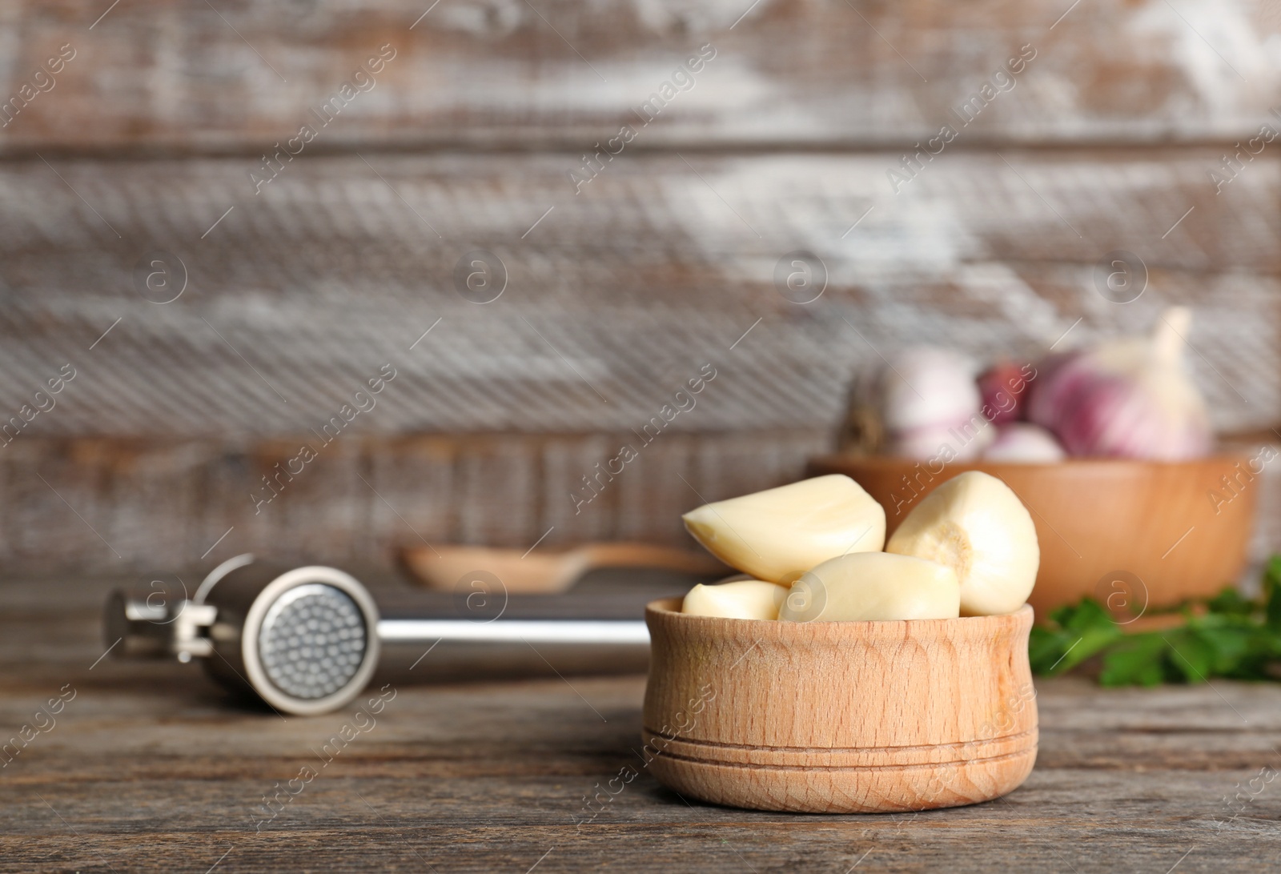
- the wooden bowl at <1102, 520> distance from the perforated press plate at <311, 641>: 8.7 inches
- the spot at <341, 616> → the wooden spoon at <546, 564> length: 5.5 inches
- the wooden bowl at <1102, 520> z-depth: 19.9 inches
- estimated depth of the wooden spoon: 23.1 inches
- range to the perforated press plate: 17.7 inches
